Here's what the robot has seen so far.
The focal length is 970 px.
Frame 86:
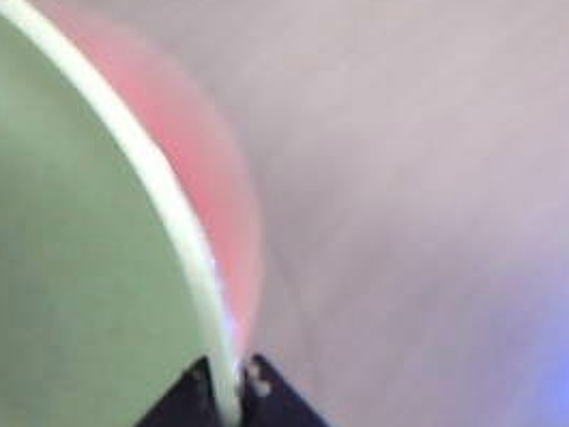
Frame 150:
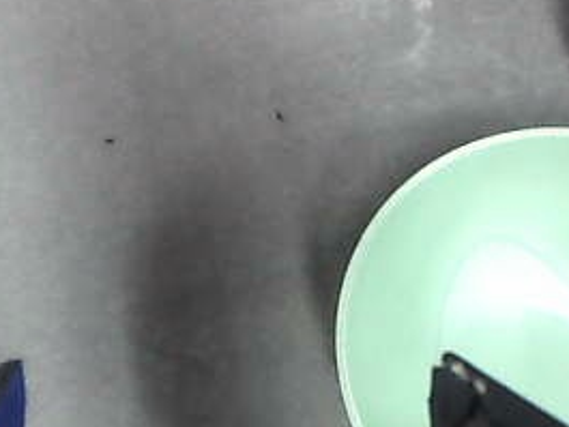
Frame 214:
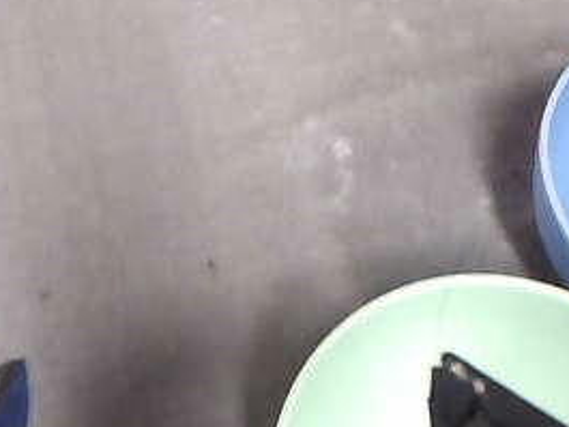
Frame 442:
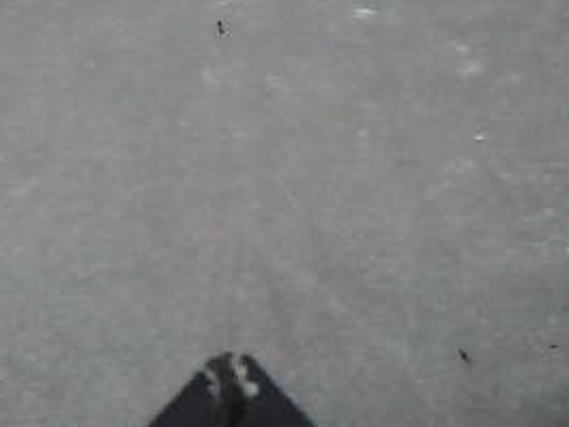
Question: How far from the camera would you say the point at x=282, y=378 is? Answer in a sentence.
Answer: From the lens, the point at x=282, y=378 is about 30.3 centimetres away.

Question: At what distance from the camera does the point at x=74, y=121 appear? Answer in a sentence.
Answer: Relative to the camera, the point at x=74, y=121 sits at a depth of 43.8 centimetres.

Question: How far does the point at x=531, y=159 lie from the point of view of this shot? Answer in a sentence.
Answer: From the lens, the point at x=531, y=159 is about 40.7 centimetres away.

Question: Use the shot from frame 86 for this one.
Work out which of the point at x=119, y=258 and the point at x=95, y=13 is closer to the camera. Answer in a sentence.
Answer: When the point at x=119, y=258 and the point at x=95, y=13 are compared by distance to the camera, the closer is the point at x=119, y=258.

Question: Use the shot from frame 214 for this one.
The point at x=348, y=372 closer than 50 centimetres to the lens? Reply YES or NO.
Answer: YES

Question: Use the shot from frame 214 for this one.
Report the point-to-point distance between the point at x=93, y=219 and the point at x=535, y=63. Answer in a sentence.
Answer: Between the point at x=93, y=219 and the point at x=535, y=63, the distance is 23.2 centimetres.

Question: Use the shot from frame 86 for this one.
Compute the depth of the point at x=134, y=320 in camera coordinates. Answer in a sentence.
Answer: The photo places the point at x=134, y=320 at a depth of 15.3 centimetres.

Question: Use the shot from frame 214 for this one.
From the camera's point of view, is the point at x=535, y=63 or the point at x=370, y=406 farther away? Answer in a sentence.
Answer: Comparing the point at x=370, y=406 with the point at x=535, y=63, the object at greater depth is the point at x=535, y=63.

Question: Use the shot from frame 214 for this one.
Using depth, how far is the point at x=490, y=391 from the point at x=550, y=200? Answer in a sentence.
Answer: distance from the point at x=490, y=391 to the point at x=550, y=200 is roughly 26.1 centimetres

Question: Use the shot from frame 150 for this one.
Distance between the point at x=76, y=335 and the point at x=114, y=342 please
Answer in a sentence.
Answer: Measured point to point, the point at x=76, y=335 and the point at x=114, y=342 are 1.6 centimetres apart.

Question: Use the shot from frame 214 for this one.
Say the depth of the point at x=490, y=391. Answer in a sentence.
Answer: The point at x=490, y=391 has a depth from the camera of 12.0 centimetres.

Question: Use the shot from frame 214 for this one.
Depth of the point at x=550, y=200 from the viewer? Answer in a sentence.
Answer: The point at x=550, y=200 has a depth from the camera of 36.9 centimetres.

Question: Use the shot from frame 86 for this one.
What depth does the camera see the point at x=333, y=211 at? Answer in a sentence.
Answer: Along the camera's viewing axis, the point at x=333, y=211 is 36.0 centimetres out.

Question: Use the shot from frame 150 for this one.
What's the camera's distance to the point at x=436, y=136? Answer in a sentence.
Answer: The camera sees the point at x=436, y=136 at a depth of 41.8 centimetres.

